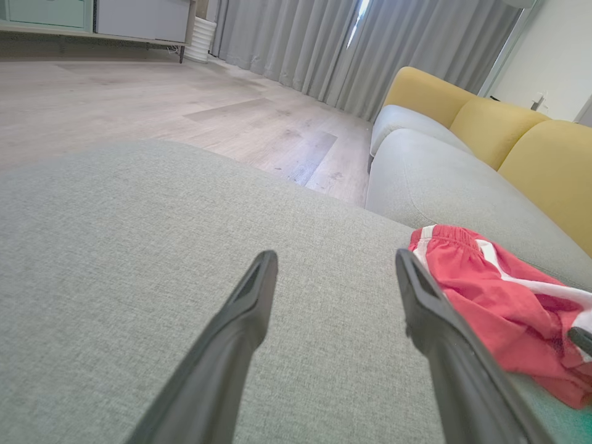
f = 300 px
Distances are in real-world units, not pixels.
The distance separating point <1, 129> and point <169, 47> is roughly 2250 mm.
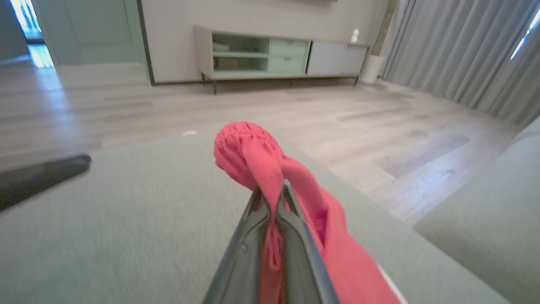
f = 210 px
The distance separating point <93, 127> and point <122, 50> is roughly 1781 mm.
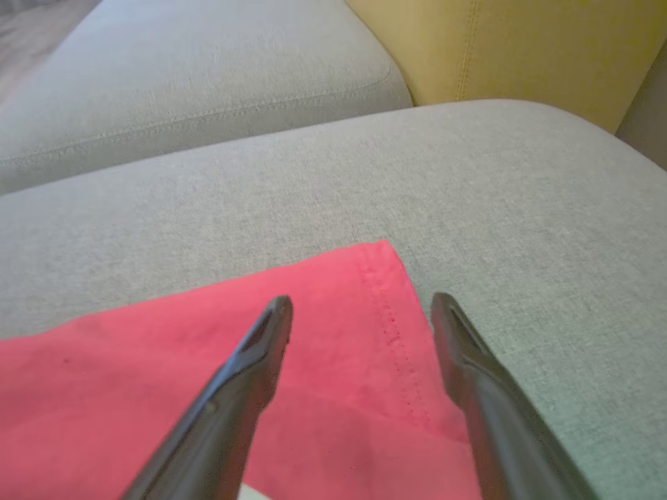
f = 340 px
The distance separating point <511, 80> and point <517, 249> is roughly 327 mm.
